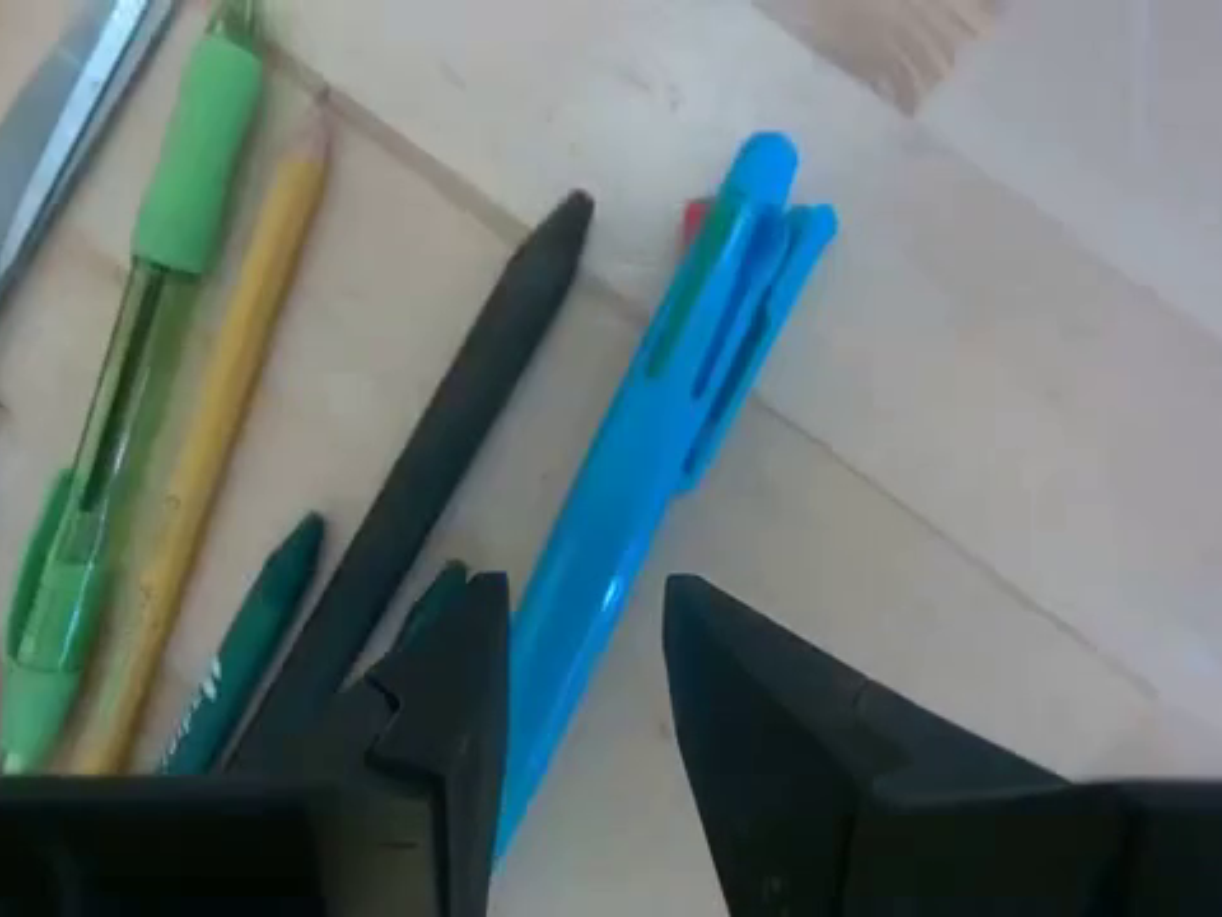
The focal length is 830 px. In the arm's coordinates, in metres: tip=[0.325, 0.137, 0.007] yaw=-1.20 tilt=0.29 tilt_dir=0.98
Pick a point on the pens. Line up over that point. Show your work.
Pens: at (660, 459)
Where the gripper would land: (595, 583)
Error right in the image: about 0.009 m
Error up in the image: about 0.018 m
Image right, in the arm's axes = (cos(yaw), sin(yaw)) = (cos(-1.20), sin(-1.20)) = (0.362, -0.932)
Image up, in the arm's axes = (-sin(yaw), cos(yaw)) = (0.932, 0.362)
Move = error right * image right + error up * image up = 0.009 * (0.362, -0.932) + 0.018 * (0.932, 0.362) = (0.020, -0.002) m
Goal = tip + move = (0.325, 0.137) + (0.020, -0.002) = (0.345, 0.135) m
Distance to move = sqrt(0.020^2 + (-0.002)^2) = 0.02010 m
Lined up before the move (within 0.02 m)? 0.02010 >= 0.02, so no
